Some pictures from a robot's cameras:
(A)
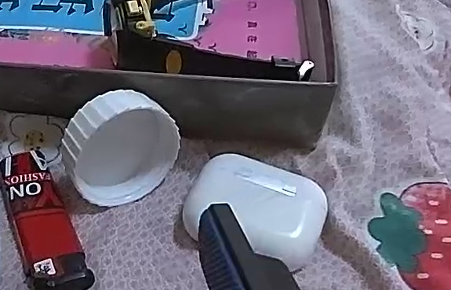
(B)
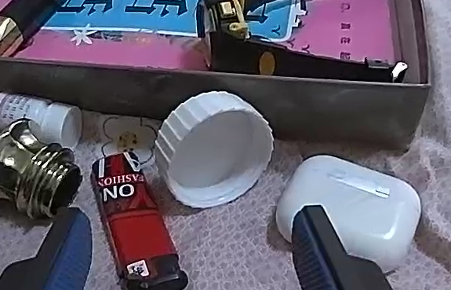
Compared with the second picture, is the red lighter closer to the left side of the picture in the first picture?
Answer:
Yes.
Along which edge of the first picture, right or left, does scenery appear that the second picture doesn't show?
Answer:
Right.
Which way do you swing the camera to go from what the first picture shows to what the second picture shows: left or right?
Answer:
Left.
